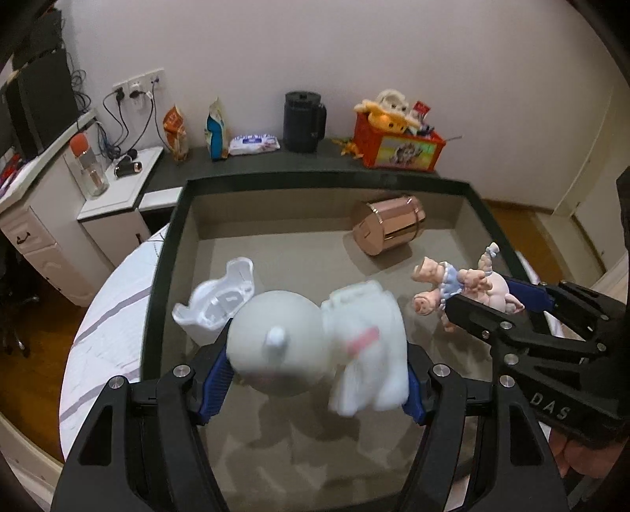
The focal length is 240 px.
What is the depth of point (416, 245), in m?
0.22
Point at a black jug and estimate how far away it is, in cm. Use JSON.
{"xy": [303, 122], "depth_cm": 74.9}
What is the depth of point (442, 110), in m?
0.86
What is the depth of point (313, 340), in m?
0.08
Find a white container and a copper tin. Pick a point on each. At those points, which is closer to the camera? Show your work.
White container: at (215, 303), depth ≈ 11.8 cm
Copper tin: at (388, 230), depth ≈ 18.0 cm
Comparison: 11.8 < 18.0
Closer to the camera: white container
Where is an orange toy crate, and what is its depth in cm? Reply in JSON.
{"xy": [398, 146], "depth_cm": 77.4}
